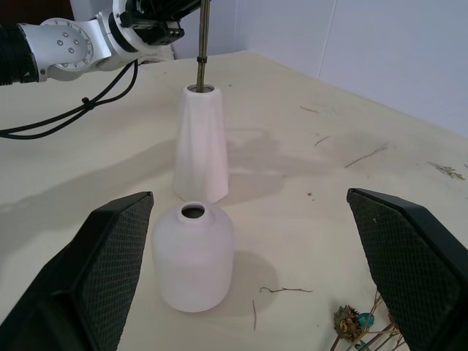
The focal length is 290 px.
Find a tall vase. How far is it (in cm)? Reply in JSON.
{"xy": [202, 172], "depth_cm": 35.5}
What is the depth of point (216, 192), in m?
0.373
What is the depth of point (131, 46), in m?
0.321
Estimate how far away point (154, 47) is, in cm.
32.8
